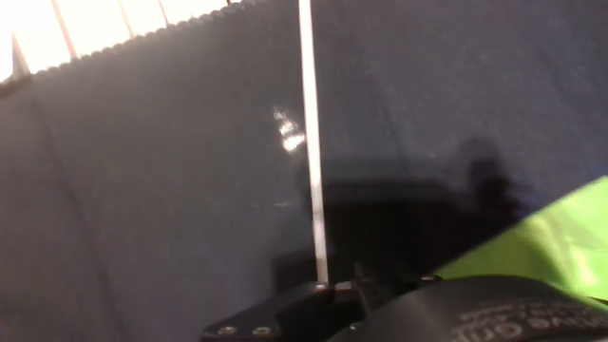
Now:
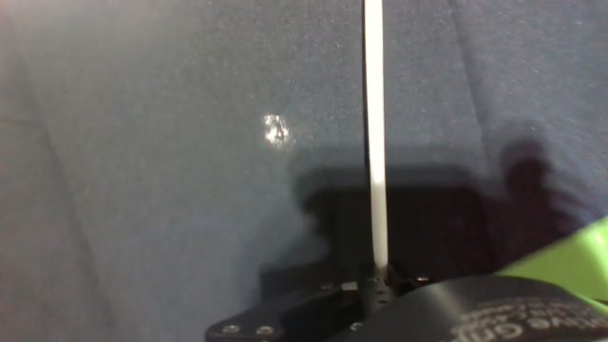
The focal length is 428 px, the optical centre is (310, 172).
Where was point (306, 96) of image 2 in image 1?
[267, 145]
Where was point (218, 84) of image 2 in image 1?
[199, 141]
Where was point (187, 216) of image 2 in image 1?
[183, 243]
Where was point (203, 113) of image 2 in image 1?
[190, 164]
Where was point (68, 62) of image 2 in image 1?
[85, 133]
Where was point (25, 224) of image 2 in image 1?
[58, 260]
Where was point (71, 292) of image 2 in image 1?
[97, 309]
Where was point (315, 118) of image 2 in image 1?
[276, 161]
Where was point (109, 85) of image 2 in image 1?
[117, 148]
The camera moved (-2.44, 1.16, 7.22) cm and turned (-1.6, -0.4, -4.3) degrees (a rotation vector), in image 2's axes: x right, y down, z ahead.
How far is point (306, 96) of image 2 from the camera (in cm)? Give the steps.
Match in image 1: (267, 145)
Lens distortion: small
Corrected for the turn = (267, 145) rotated by (1.6, 0.4, 4.3) degrees = (273, 130)
Shift in y = 130 - 96 = 34 px
Pixels from centre = 130 - 172 = -42 px
Depth = (focal length * move down - pixels from centre * move ahead) / shift = (428 * 1.16 - (-42) * 7.22) / 34 = (496.48 - (-303.24)) / 34 = 799.72 / 34 = 23.5 cm
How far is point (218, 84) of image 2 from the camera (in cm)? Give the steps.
Match in image 1: (199, 141)
Lens distortion: small
Corrected for the turn = (199, 141) rotated by (1.6, 0.4, 4.3) degrees = (205, 121)
Shift in y = 121 - 84 = 37 px
Pixels from centre = 121 - 172 = -51 px
Depth = (focal length * move down - pixels from centre * move ahead) / shift = (428 * 1.16 - (-51) * 7.22) / 37 = (496.48 - (-368.22)) / 37 = 864.7 / 37 = 23.4 cm
